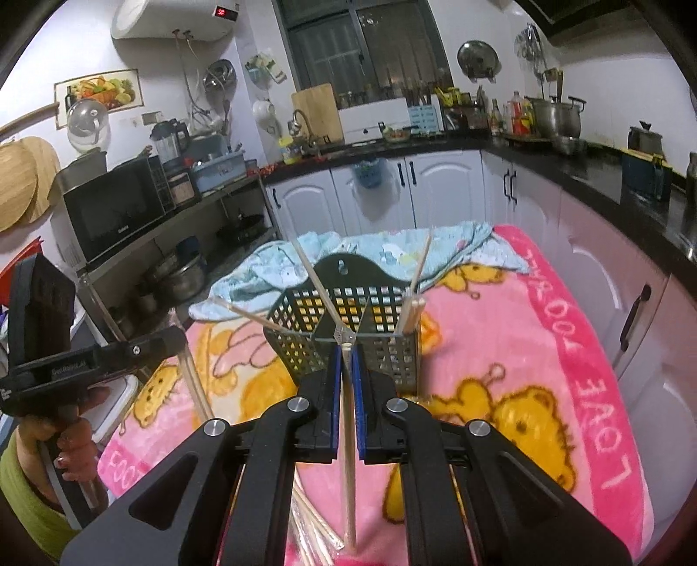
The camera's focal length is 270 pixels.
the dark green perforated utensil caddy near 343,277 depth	32.1 centimeters.
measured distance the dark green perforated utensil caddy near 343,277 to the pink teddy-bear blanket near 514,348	25.6 centimeters.
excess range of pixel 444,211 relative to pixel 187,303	36.0 centimeters.
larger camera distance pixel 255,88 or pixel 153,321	Pixel 255,88.
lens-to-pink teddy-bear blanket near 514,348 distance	31.1 centimeters.
